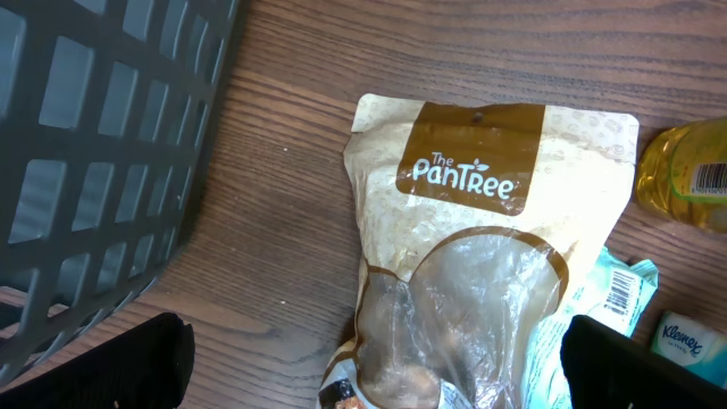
[request] Can you estimate how far the spot at [679, 263] is from the spot at [262, 384] (m)?
[reply] 0.293 m
[request] depth from camera for the spot at [262, 384]
Report lengths in m.
[reply] 0.263 m
[request] From the camera, how far is the spot at [377, 120] (m)?
[reply] 0.242 m
[request] By how much does the camera's distance to the spot at [477, 85] exceed its distance to the spot at [187, 376] (m)?
[reply] 0.145 m
[request] What depth does the camera see the spot at [683, 123] at (m)?
[reply] 0.233 m
[request] What distance separates the spot at [683, 123] from the spot at [377, 120] (m)?
[reply] 0.195 m
[request] Estimate the real-world distance between the spot at [202, 385] and the spot at [187, 376]. Report lengths in m.
[reply] 0.205 m
[request] Looking at this photo, what's the depth of the spot at [679, 263] (m)?
[reply] 0.237 m
